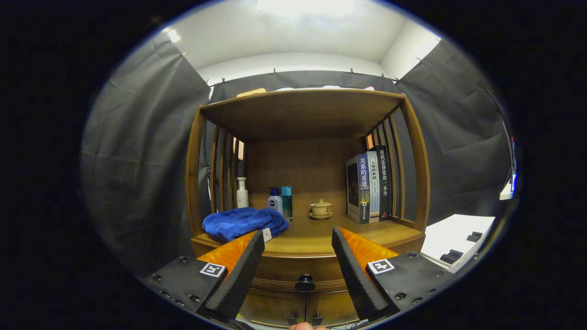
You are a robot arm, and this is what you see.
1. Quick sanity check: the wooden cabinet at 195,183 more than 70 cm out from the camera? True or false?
false
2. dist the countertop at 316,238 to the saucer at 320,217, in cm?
18.9
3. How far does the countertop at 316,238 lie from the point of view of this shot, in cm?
33.1
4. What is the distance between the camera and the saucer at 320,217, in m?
0.516
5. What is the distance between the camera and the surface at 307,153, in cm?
65.3
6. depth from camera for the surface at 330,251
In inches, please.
9.9
